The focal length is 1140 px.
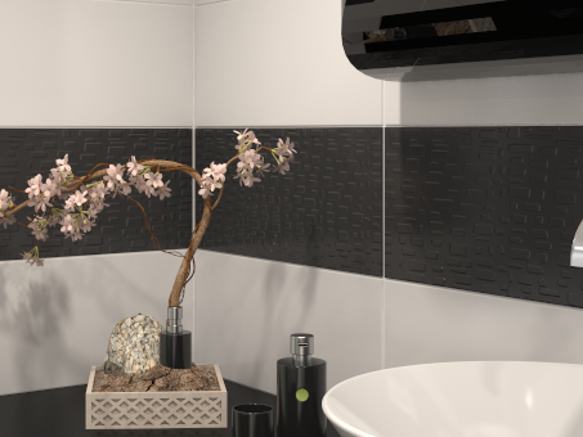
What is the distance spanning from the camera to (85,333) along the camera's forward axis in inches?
97.4

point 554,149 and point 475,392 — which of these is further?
point 554,149

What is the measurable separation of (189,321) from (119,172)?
22.2 inches

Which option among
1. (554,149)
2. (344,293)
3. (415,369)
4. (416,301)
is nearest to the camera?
(415,369)

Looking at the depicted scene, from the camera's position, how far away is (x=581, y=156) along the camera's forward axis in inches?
69.4

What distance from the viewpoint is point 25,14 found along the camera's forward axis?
7.67 feet

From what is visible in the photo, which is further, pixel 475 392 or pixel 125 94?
pixel 125 94

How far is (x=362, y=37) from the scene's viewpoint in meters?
1.85

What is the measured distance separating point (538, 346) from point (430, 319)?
0.24m

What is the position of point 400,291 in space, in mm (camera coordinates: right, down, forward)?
(195, 129, 2092)

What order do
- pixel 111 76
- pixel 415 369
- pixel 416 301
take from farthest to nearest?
1. pixel 111 76
2. pixel 416 301
3. pixel 415 369

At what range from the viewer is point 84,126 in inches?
96.1

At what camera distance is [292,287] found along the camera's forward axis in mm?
2346

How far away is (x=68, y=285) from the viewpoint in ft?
8.01

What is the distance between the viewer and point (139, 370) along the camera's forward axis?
2219mm

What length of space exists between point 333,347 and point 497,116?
608 millimetres

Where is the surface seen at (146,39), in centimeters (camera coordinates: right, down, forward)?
(-33, -40, 252)

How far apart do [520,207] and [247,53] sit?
81cm

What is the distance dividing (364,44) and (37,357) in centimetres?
103

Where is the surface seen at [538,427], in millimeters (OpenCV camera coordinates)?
(339, 287, 1636)

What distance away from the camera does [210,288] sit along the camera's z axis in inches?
102

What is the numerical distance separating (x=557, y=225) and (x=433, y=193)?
10.7 inches

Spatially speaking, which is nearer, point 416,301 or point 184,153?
point 416,301
